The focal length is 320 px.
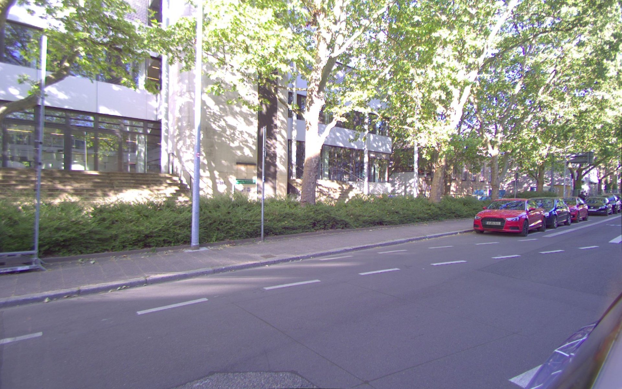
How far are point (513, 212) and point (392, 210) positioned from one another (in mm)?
4561

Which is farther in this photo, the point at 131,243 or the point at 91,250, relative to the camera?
the point at 131,243

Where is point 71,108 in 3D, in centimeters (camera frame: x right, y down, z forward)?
(-1236, -418, 1691)

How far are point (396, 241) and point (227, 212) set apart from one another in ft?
17.7

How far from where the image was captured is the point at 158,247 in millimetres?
7622

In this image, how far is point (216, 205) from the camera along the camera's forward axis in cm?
1024

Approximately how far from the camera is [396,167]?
49.9m

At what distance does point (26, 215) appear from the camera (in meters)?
6.72

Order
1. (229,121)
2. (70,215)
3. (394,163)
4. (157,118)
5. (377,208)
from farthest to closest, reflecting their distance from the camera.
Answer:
(394,163)
(157,118)
(229,121)
(377,208)
(70,215)

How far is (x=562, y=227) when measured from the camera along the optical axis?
47.9ft

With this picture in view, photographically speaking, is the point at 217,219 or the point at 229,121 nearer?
the point at 217,219

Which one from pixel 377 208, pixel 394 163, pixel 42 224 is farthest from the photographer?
pixel 394 163

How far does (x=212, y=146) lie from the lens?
1682cm

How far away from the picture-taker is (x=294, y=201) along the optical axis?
12.5 m

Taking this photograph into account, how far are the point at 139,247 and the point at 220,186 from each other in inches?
388

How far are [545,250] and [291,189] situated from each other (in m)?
14.6

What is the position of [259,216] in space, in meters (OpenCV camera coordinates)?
(-1.42, 0.75, 9.65)

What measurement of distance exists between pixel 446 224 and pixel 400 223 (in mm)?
2330

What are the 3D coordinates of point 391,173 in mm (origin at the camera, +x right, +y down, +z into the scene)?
(11115, -2122, 42326)

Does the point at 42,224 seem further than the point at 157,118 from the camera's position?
No

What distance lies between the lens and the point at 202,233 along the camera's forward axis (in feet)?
27.7

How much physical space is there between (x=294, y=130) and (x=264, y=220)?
42.3ft

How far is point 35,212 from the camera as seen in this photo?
715 centimetres
